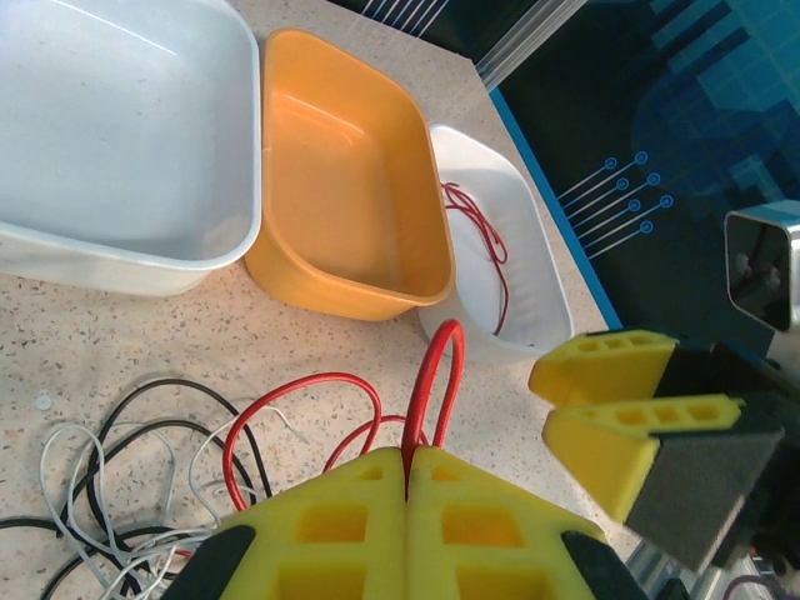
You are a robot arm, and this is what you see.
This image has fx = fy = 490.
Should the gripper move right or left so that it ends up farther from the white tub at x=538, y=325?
Left
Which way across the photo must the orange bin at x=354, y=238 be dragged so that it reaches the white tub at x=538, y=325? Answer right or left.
Right
